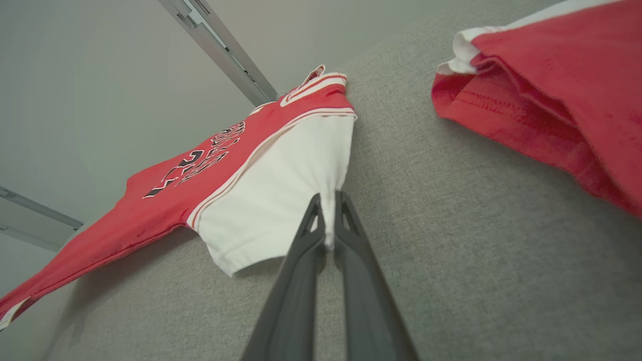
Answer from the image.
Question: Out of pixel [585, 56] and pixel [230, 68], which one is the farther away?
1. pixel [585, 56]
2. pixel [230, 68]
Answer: 2. pixel [230, 68]

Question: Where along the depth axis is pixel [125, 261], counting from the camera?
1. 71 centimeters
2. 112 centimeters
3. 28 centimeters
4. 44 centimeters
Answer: 3. 28 centimeters

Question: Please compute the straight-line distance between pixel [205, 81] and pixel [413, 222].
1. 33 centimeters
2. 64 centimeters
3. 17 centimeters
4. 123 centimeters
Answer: 2. 64 centimeters

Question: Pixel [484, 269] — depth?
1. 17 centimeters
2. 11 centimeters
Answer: 2. 11 centimeters

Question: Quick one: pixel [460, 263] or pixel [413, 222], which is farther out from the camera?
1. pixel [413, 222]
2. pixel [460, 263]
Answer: 1. pixel [413, 222]

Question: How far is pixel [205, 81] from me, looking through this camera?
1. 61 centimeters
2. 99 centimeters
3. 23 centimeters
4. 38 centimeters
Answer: 1. 61 centimeters

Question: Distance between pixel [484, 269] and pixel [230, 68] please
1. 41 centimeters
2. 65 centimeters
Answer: 2. 65 centimeters

